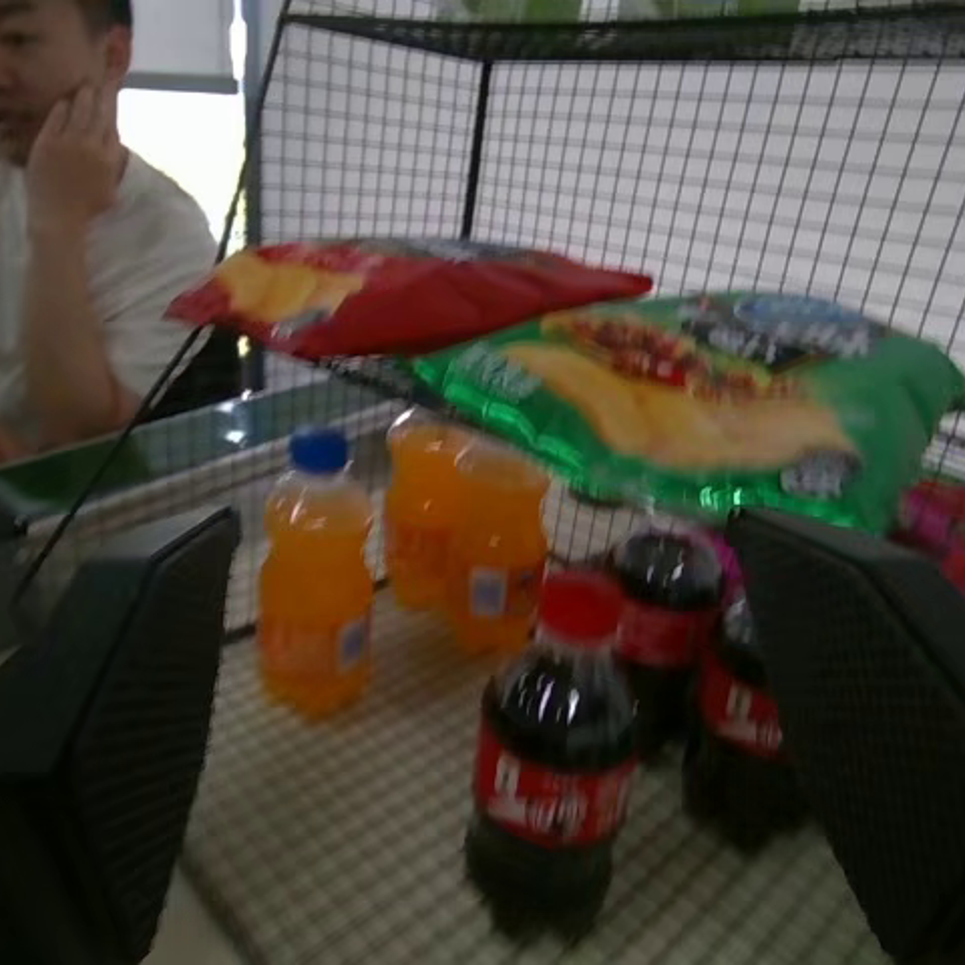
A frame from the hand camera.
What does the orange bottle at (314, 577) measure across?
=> ~2.2 inches
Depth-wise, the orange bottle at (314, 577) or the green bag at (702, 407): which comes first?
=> The green bag
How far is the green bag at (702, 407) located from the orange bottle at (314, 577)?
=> ~8.8 inches
